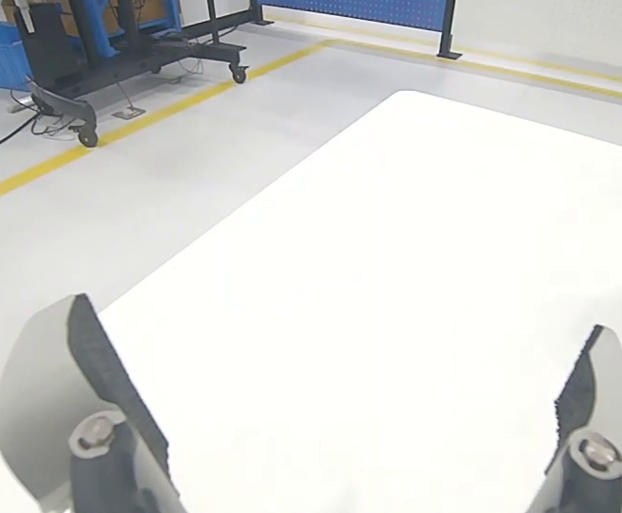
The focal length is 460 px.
(1) Could you estimate how far the bare table seen at (440, 255) is from the camera (inches)? Round it.
Solution: 17 in
(2) ok so the surface at (279, 328) and the surface at (158, 409), which one is further away from the camera in this shot
Solution: the surface at (279, 328)
(3) How far apart are the bare table seen at (440, 255) and the surface at (279, 328) in real space, point to point (inches)? Round it.
Solution: 7 in
